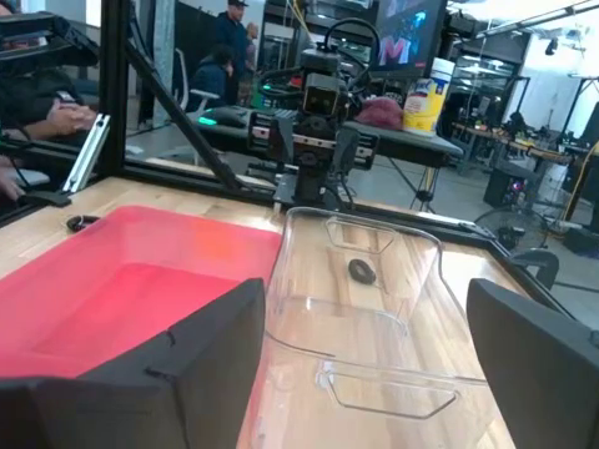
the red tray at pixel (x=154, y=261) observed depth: 47 centimeters
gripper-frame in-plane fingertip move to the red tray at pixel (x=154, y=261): left by 22 centimeters, down by 15 centimeters
